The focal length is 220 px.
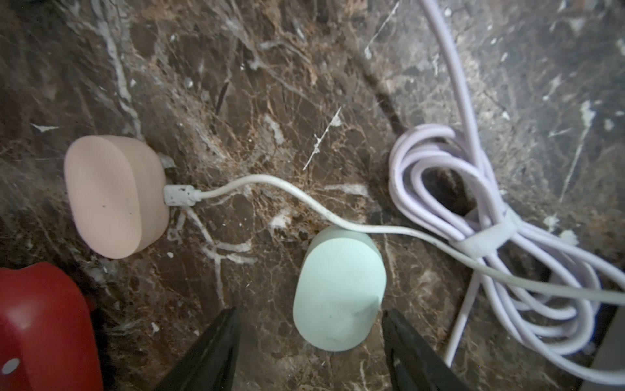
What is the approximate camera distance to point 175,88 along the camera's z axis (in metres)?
0.117

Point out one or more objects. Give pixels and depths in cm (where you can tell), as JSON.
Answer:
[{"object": "white cable plug", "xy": [179, 195]}, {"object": "pink case", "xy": [114, 196], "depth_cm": 10.6}, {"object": "bundled white cable", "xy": [473, 219]}, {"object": "mint-green case", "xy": [338, 287], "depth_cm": 10.2}]

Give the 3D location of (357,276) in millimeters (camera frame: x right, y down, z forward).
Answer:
(22, 35, 100)

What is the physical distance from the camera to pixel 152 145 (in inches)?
4.97

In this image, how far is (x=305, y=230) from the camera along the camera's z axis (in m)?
0.126

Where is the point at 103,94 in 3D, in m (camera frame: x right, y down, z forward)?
(-0.116, -0.053, 0.123)

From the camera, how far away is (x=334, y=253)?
10.0 centimetres

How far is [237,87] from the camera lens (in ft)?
0.372

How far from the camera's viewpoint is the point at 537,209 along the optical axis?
0.109m

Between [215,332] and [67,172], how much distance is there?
0.357 feet

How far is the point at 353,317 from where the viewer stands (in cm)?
10.4

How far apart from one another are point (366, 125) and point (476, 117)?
0.169 feet

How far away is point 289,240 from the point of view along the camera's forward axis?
0.128 metres

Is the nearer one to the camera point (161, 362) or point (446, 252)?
point (446, 252)

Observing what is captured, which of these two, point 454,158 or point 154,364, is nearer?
point 454,158

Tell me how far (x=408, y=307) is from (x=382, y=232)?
0.159 ft

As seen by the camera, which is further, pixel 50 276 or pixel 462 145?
pixel 50 276

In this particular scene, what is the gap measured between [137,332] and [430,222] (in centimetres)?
20.4
